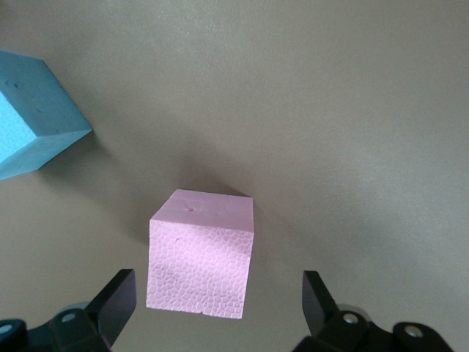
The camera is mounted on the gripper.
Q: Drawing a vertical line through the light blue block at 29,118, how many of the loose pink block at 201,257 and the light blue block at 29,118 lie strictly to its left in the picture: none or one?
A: none
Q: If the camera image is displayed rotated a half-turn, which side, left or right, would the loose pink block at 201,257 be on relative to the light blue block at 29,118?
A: left
